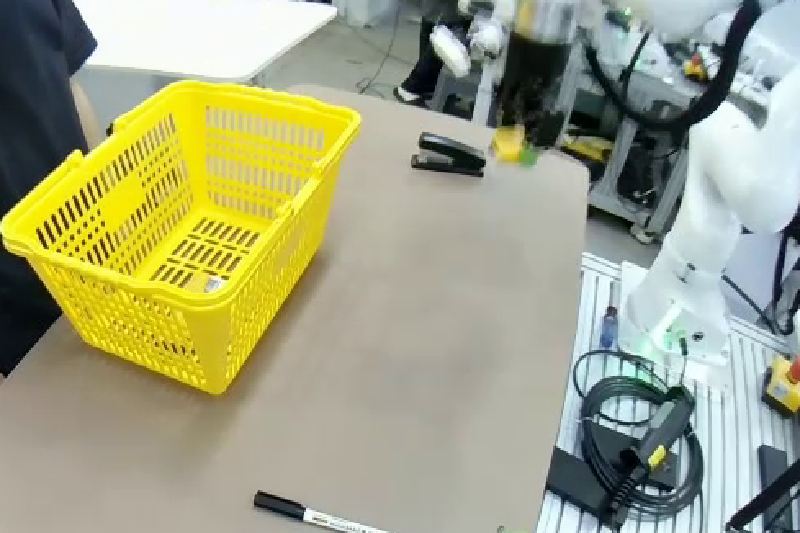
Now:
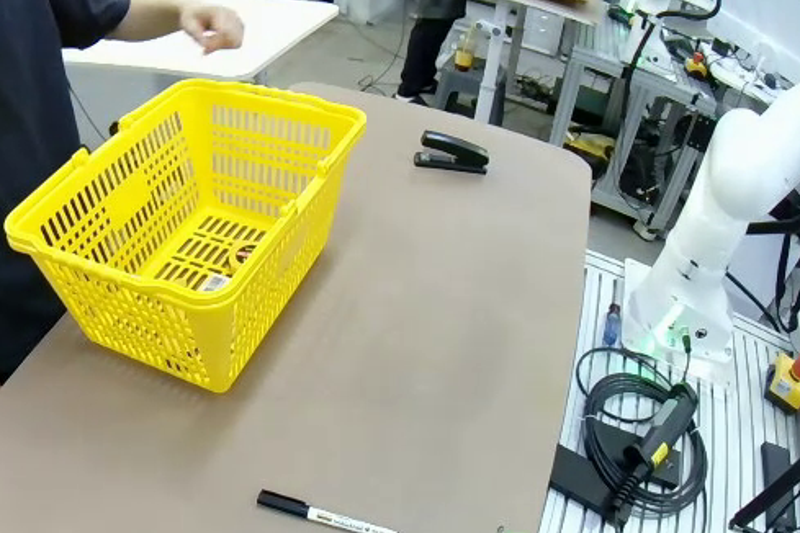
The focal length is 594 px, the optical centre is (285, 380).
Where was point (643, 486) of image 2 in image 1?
[640, 488]
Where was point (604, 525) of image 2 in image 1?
[601, 527]
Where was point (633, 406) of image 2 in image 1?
[630, 408]
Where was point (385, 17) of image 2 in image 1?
[382, 19]
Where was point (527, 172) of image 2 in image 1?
[524, 174]
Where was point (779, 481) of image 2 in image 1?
[776, 483]
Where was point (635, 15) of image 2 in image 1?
[633, 17]
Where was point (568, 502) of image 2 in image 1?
[565, 505]
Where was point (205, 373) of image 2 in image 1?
[202, 374]
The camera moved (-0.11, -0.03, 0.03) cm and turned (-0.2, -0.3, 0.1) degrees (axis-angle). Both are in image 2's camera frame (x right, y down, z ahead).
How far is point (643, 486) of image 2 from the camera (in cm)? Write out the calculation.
Match in image 1: (640, 488)
Lens distortion: too large to triangulate
Depth by eye ≈ 70.4 cm
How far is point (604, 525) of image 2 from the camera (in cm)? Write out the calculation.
Match in image 1: (601, 527)
Lens distortion: too large to triangulate
Depth by eye ≈ 68.7 cm
